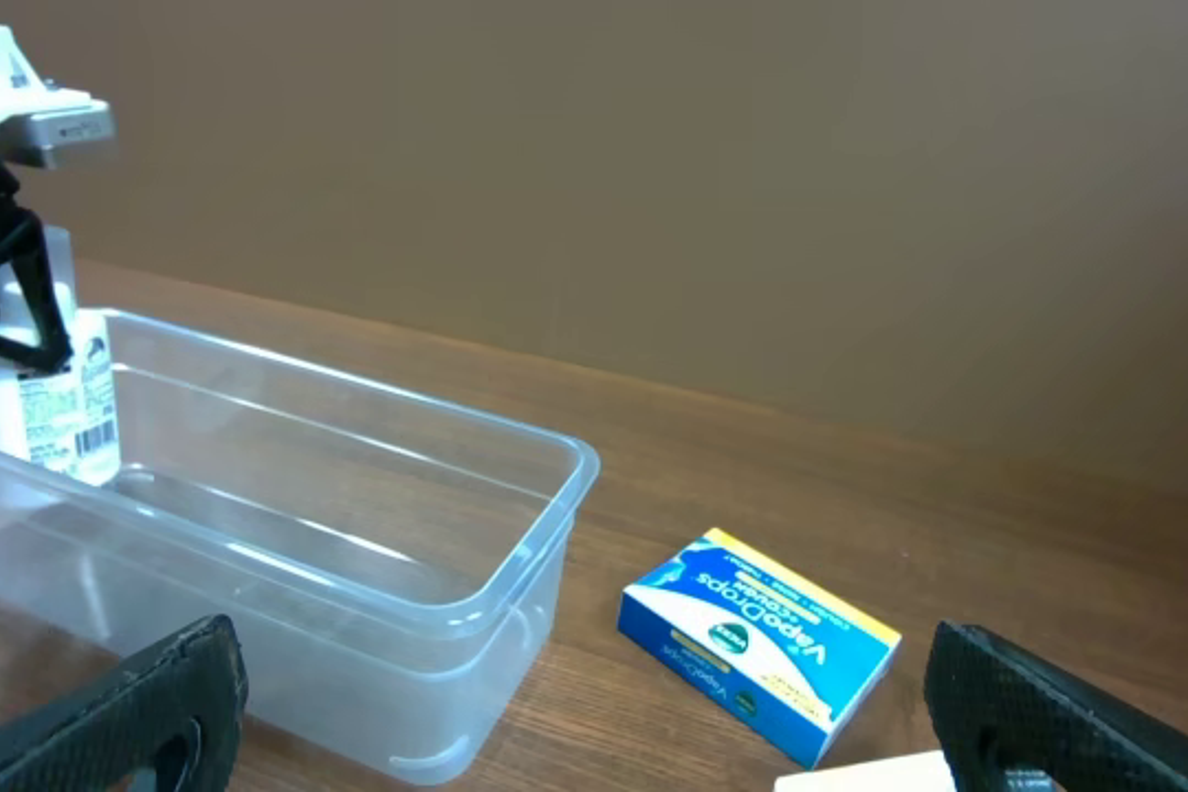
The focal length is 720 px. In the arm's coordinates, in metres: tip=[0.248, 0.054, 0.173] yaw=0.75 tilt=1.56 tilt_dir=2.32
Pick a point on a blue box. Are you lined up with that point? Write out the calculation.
Blue box: at (766, 641)
Where the gripper would land if lowered straight down: below the picture
Gap right in the picture ~ 0.093 m
Gap up in the picture ~ 0.179 m
Picture right, in the arm's axes = (cos(yaw), sin(yaw)) = (cos(0.75), sin(0.75)) = (0.732, 0.682)
Picture up, in the arm's axes = (-sin(yaw), cos(yaw)) = (-0.682, 0.732)
Move = gap right * picture right + gap up * picture up = 0.093 * (0.732, 0.682) + 0.179 * (-0.682, 0.732) = (-0.054, 0.194) m
New position = tip + move = (0.248, 0.054) + (-0.054, 0.194) = (0.194, 0.248) m
Length of the move = sqrt((-0.054)**2 + 0.194**2) = 0.201 m
Lined up (within 0.02 m)? 0.201 >= 0.02, so no
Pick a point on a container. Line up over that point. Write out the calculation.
Container: at (331, 507)
Where the gripper would land if lowered straight down: below the picture
Gap right in the picture ~ -0.135 m
Gap up in the picture ~ 0.260 m
Picture right, in the arm's axes = (cos(yaw), sin(yaw)) = (cos(0.75), sin(0.75)) = (0.732, 0.682)
Picture up, in the arm's axes = (-sin(yaw), cos(yaw)) = (-0.682, 0.732)
Move = gap right * picture right + gap up * picture up = -0.135 * (0.732, 0.682) + 0.260 * (-0.682, 0.732) = (-0.276, 0.098) m
New position = tip + move = (0.248, 0.054) + (-0.276, 0.098) = (-0.028, 0.152) m
Length of the move = sqrt((-0.276)**2 + 0.098**2) = 0.293 m
Lined up already (within 0.02 m)? 0.293 >= 0.02, so no
